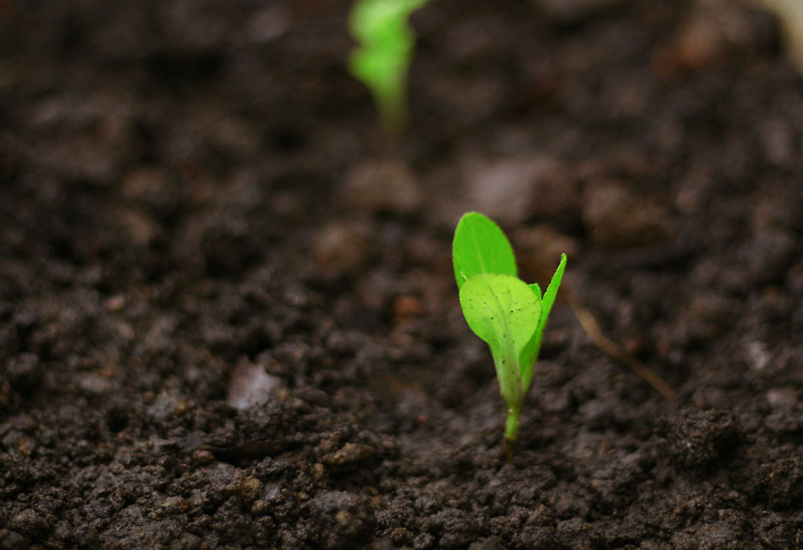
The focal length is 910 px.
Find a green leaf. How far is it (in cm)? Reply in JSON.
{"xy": [538, 334], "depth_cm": 15.4}
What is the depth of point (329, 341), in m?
0.188
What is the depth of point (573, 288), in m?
0.203
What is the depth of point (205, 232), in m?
0.204
